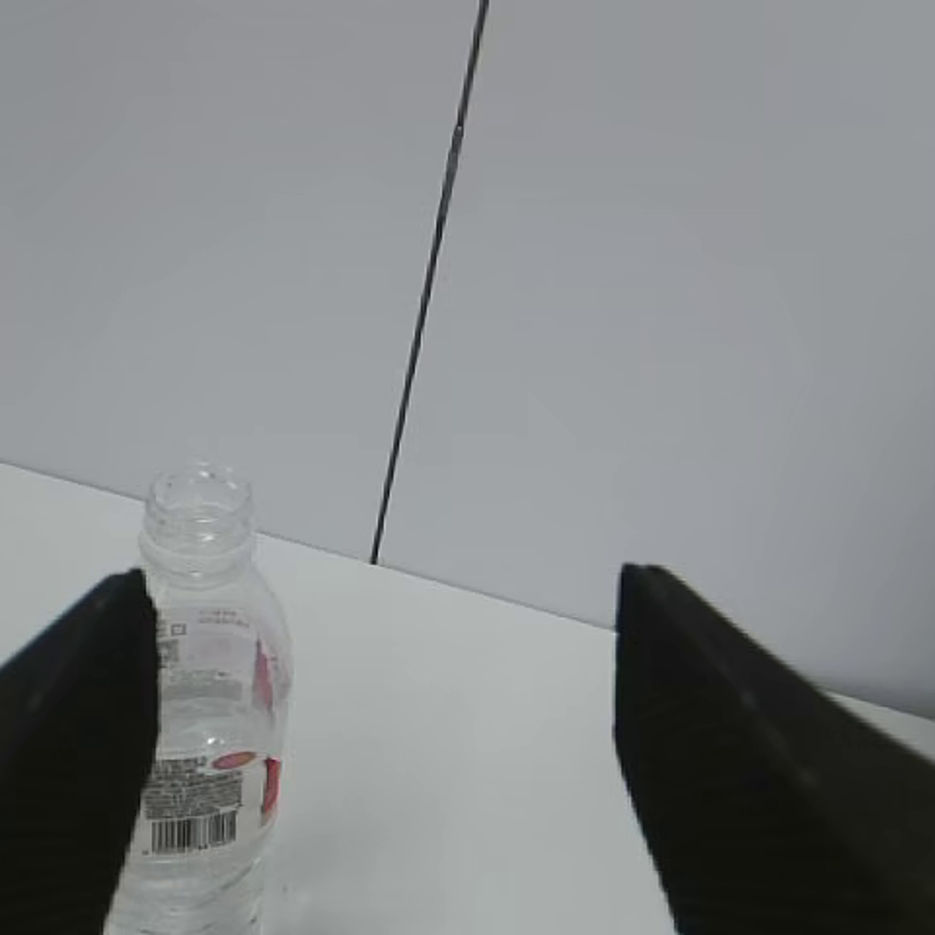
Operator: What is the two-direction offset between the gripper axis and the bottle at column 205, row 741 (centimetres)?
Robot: Aligning the claw with the bottle at column 205, row 741 in the tool frame takes 4.9 cm to the left and 11.8 cm down.
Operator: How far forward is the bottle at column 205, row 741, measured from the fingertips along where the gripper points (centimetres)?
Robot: The approach-axis offset between the TCP and the bottle at column 205, row 741 is 11.2 cm.
